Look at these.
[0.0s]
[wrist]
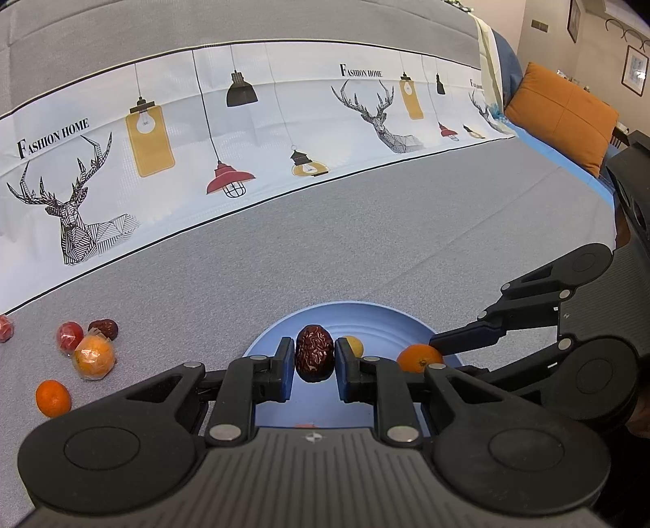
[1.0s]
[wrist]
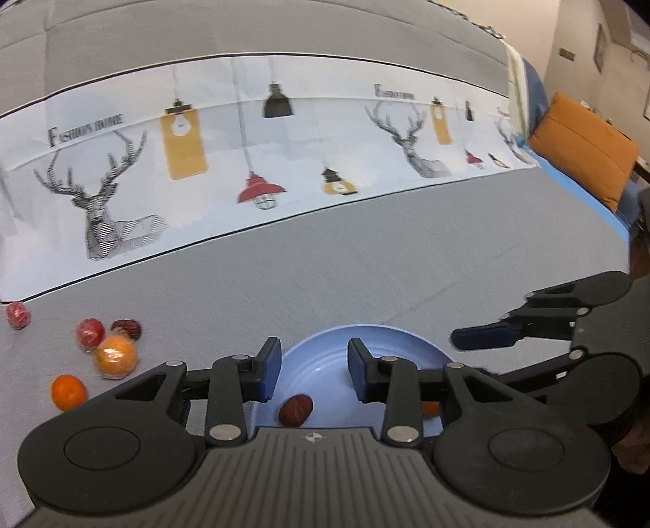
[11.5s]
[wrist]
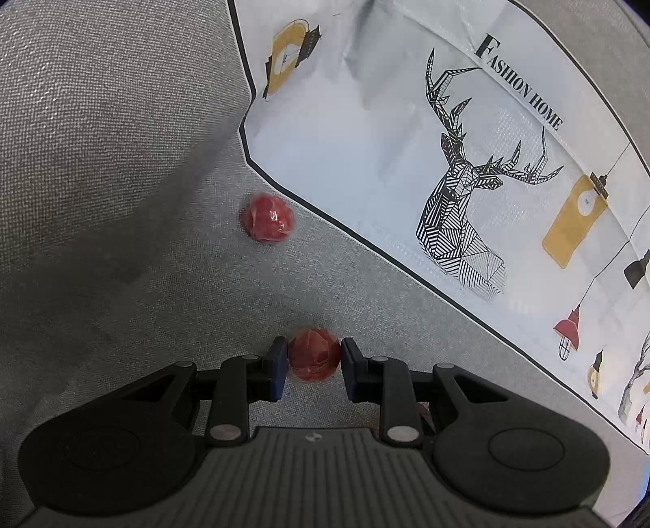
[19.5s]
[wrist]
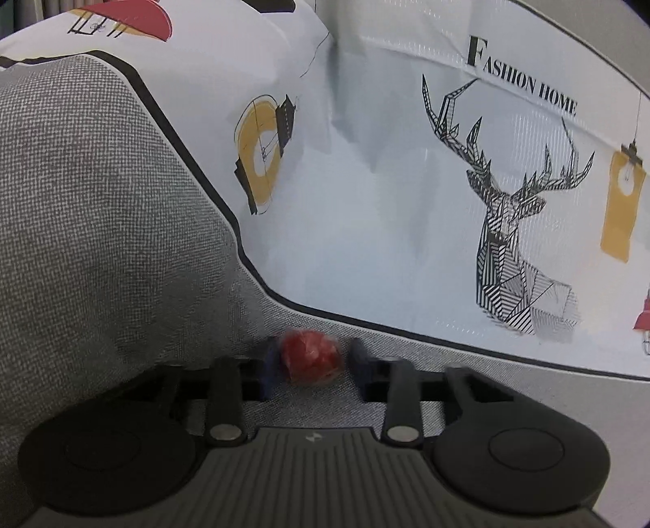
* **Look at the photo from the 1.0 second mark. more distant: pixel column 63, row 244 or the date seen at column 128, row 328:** Pixel column 63, row 244
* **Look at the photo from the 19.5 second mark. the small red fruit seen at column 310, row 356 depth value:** 148 mm
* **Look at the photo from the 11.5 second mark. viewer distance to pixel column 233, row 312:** 179 mm
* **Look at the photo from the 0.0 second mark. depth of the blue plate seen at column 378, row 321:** 279 mm
